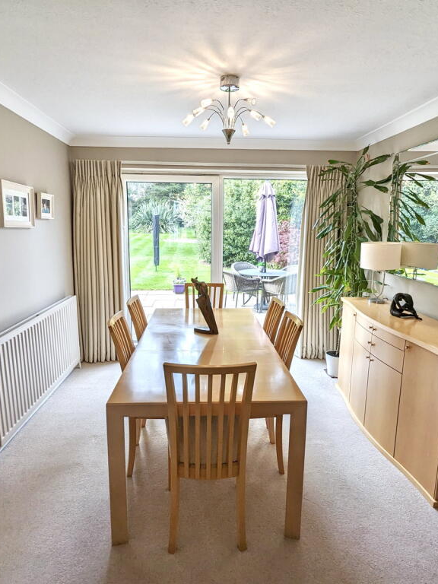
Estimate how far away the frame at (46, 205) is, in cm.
314.0
